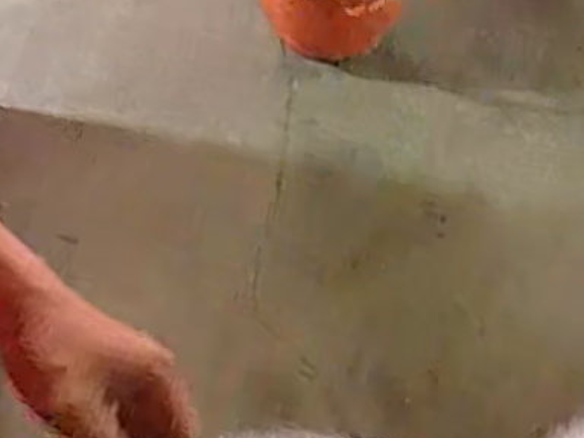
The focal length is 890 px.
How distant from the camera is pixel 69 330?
1.608 ft

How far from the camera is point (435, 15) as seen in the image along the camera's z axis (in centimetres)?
204.1

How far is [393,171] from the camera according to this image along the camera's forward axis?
172.0 cm

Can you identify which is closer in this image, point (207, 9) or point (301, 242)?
point (301, 242)

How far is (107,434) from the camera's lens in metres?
0.474

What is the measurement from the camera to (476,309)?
1644 mm

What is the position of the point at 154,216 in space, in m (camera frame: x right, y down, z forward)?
(-0.251, -0.007, 1.670)

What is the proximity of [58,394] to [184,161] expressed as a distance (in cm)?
121.2

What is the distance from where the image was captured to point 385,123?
1715 mm

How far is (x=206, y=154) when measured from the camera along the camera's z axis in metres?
1.680

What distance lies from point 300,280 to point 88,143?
475 millimetres

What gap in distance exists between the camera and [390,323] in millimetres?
1648

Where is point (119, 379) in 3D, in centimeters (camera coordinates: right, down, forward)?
(-8.9, 8.3, 48.8)

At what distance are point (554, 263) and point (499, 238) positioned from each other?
11.1cm

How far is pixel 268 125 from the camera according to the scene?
1754 millimetres

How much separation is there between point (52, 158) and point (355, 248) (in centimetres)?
58.5

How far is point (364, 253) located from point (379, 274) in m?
0.050

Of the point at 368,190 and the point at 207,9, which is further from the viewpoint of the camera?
the point at 207,9

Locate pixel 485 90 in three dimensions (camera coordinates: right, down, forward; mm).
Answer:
(370, -244, 1662)

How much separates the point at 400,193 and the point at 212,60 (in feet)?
1.578
